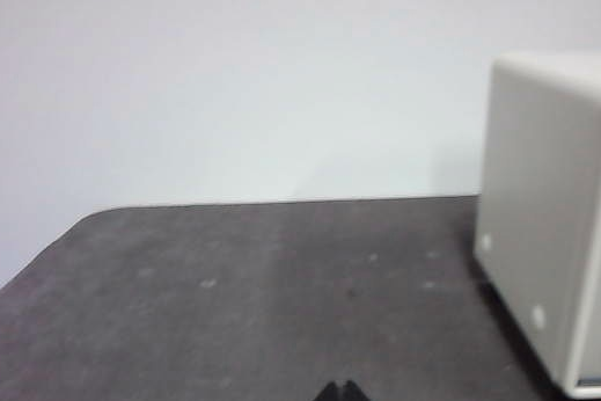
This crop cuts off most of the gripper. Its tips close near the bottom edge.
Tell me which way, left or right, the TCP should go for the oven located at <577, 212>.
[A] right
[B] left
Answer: A
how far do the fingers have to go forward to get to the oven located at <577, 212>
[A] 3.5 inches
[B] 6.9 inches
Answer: B
